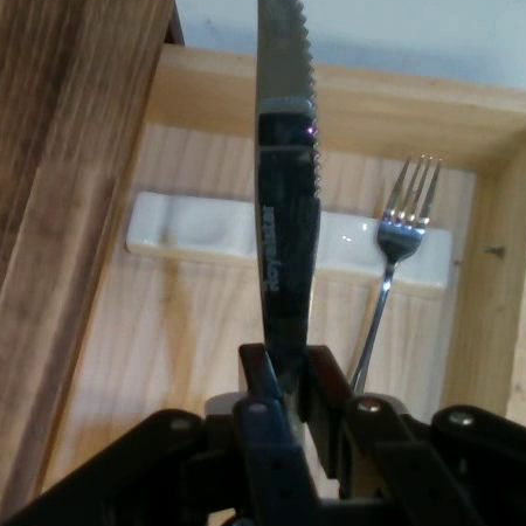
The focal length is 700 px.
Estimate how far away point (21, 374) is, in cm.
38.2
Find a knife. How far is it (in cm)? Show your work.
Pixel: (288, 203)
Edge pixels: (256, 188), (317, 188)
Span in pixels = 317 - 256 = 61 px
Real span ~ 1.3 cm
Depth = focal length * real span / span in pixels = 700 * 1.3 / 61 = 14.9 cm
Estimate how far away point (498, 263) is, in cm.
42.7
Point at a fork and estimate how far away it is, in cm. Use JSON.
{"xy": [401, 228], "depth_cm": 45.6}
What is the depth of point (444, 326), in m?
0.46
